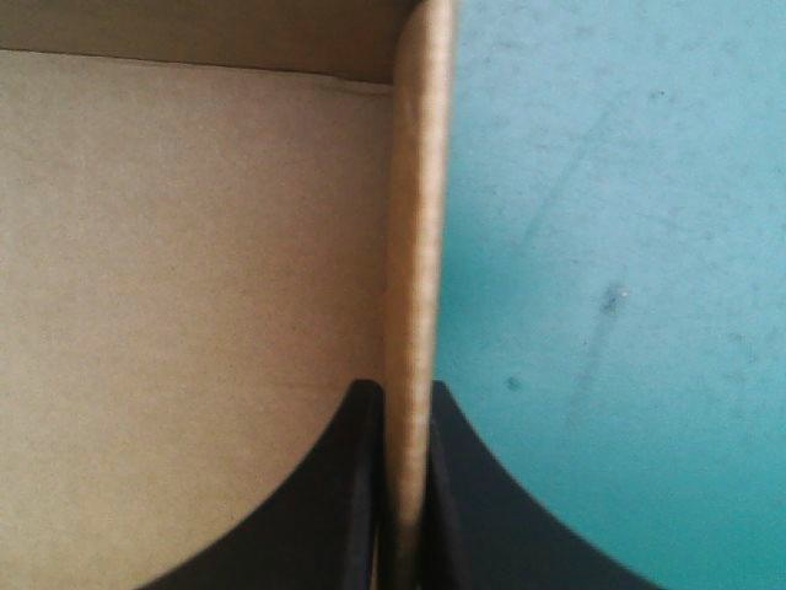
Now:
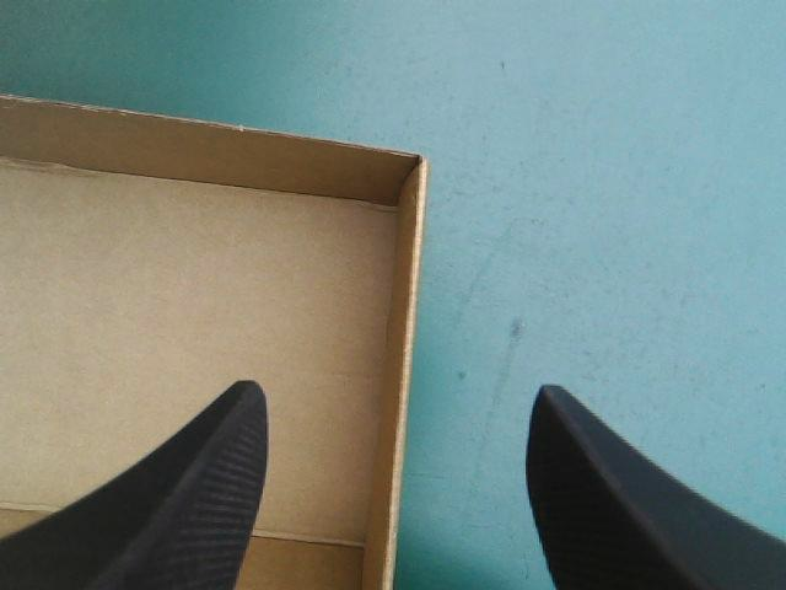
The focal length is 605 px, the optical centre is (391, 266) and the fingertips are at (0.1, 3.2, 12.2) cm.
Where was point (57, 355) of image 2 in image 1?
out of view
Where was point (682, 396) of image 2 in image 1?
out of view
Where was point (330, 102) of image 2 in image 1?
out of view
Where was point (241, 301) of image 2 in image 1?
[115, 272]
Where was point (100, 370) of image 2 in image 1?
out of view
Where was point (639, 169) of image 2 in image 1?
out of view
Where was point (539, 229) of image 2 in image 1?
[665, 110]
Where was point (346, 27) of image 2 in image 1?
out of view
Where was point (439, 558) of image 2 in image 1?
out of view
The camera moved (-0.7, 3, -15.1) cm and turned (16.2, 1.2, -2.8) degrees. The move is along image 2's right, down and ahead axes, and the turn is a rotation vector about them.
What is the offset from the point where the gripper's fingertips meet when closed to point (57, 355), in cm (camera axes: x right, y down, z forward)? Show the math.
Match in image 1: out of view, so can't triangulate
Depth: about 30.7 cm
Right of the camera = (x - centre x) * depth / focal length = (57 - 391) * 30.7 / 605 = -16.9 cm
Down from the camera = (y - centre y) * depth / focal length = (355 - 266) * 30.7 / 605 = 4.5 cm
From the fingertips = (right, down, depth) - fingertips = (-16.9, 4.5, 30.7) - (0.1, 3.2, 12.2) = (-17.0, 1.3, 18.5) cm
Would closing now pinch that exact spot? no
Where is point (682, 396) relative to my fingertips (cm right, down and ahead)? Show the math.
Match in image 1: out of view, so can't triangulate
Depth: about 31.9 cm
Right of the camera: about 15.2 cm
Down from the camera: about 6.8 cm
From the fingertips = (right, down, depth) - fingertips = (15.2, 6.8, 31.9) - (0.1, 3.2, 12.2) = (15.1, 3.6, 19.7) cm
Would closing now pinch that exact spot? no
